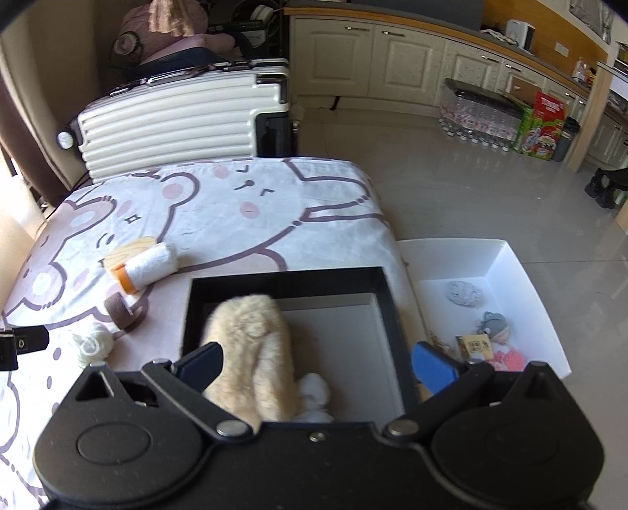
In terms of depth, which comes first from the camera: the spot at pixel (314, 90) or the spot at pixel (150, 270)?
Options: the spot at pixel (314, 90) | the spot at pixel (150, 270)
the spot at pixel (150, 270)

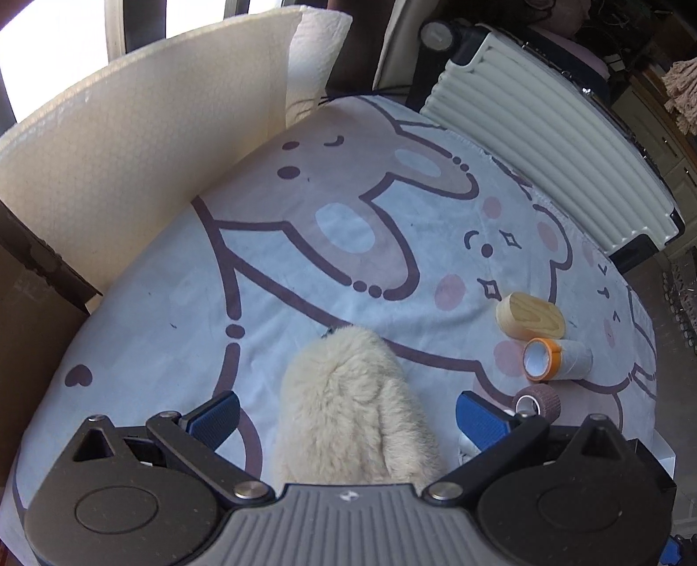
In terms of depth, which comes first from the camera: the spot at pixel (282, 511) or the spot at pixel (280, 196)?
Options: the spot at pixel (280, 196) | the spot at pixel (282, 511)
the spot at pixel (282, 511)

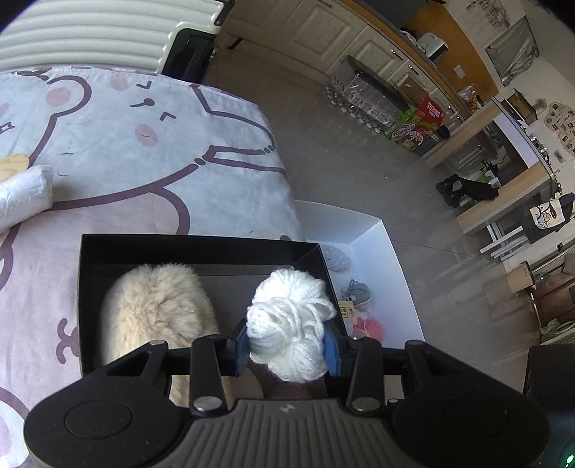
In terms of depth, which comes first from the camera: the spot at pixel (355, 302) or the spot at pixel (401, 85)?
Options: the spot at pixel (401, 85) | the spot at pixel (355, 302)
the spot at pixel (355, 302)

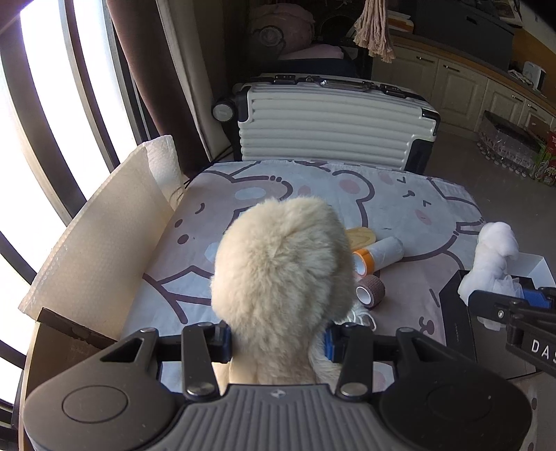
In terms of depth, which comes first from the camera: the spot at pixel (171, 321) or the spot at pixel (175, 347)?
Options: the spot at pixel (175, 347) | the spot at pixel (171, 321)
the spot at pixel (175, 347)

